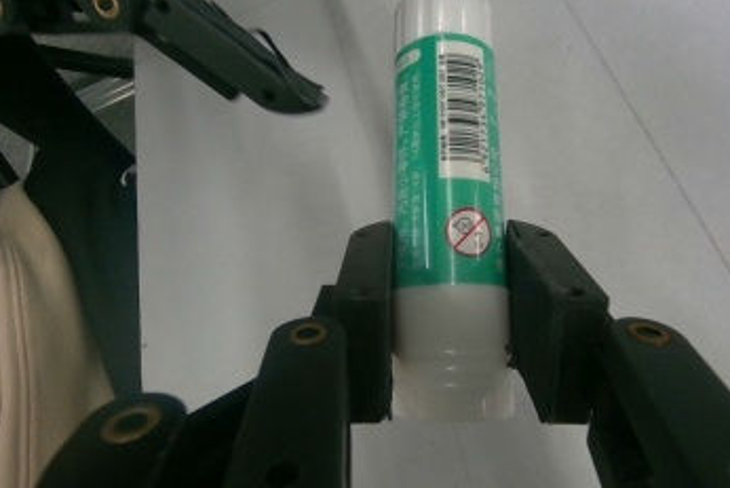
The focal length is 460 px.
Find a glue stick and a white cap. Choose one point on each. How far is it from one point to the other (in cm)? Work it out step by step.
Glue stick: at (450, 294), depth ≈ 7.9 cm
White cap: at (444, 7), depth ≈ 9.1 cm
Gap across the image ≈ 5.5 cm
Depth gap = 9.1 - 7.9 = 1.2 cm
Total distance = √(gap across the image² + depth gap²) = √(5.5² + 1.2²) = 5.6 cm
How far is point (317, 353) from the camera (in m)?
0.063
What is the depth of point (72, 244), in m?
0.315
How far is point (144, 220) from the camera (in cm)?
19.7
